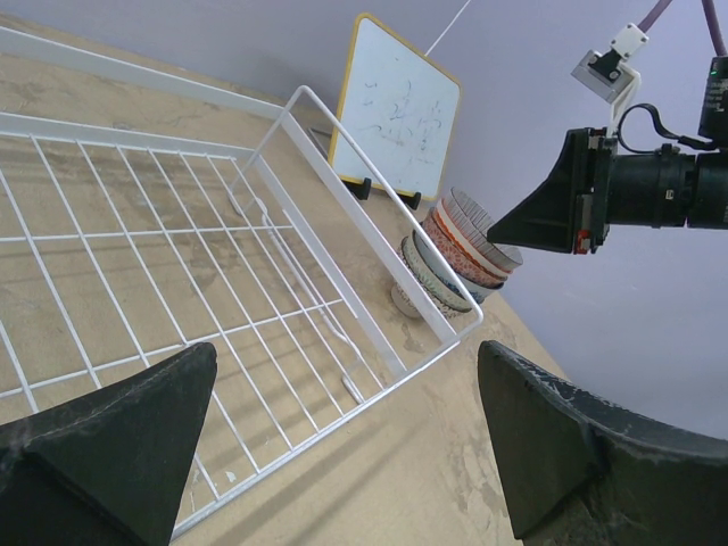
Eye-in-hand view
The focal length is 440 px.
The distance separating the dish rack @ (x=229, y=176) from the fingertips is 15.1 inches.
